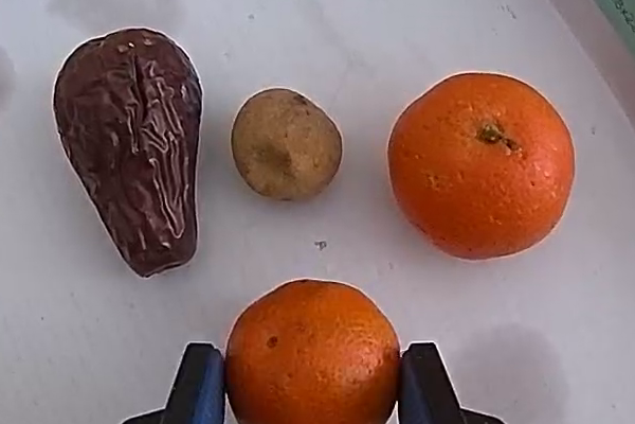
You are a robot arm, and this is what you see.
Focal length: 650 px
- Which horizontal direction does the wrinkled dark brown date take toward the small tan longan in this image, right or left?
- right
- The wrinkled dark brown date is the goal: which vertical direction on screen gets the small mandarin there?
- up
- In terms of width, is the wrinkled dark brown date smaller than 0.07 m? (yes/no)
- yes
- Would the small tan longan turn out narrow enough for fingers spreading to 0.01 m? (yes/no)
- no
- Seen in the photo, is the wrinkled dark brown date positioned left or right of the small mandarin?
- left
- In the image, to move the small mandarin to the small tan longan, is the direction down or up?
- up
